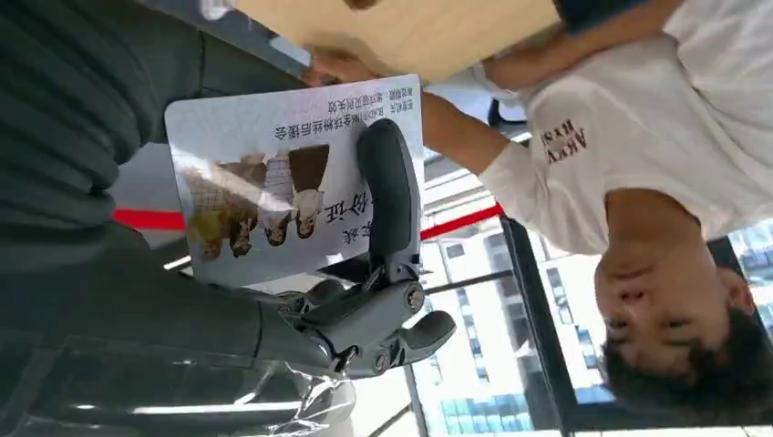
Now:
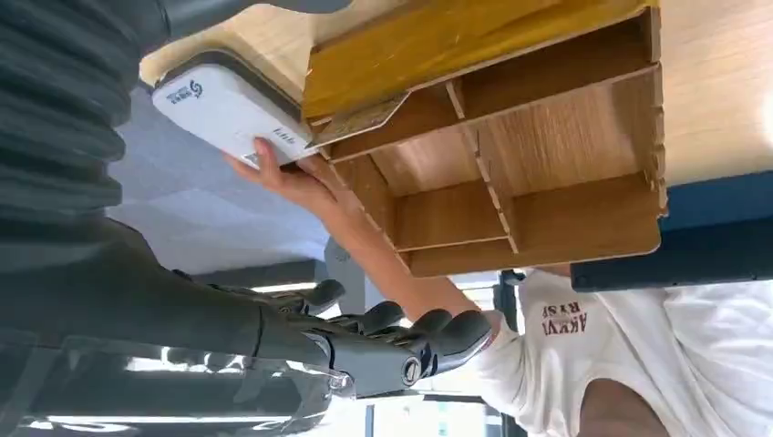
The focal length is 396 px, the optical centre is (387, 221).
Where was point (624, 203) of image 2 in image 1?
out of view
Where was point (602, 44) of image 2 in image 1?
out of view
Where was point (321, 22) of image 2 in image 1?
out of view
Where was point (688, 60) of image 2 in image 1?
out of view
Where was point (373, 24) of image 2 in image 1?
out of view
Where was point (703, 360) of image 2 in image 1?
[728, 99]
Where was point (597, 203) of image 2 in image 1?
out of view
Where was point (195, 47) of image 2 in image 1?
out of view
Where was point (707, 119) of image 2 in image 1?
out of view
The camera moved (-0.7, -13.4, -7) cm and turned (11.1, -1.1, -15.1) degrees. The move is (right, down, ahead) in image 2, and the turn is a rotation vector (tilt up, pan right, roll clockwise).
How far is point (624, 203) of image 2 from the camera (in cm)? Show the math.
Same point in image 1: out of view, so can't triangulate
Depth ≈ 28.3 cm
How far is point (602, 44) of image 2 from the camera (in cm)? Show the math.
Same point in image 1: out of view, so can't triangulate
Depth ≈ 20.3 cm
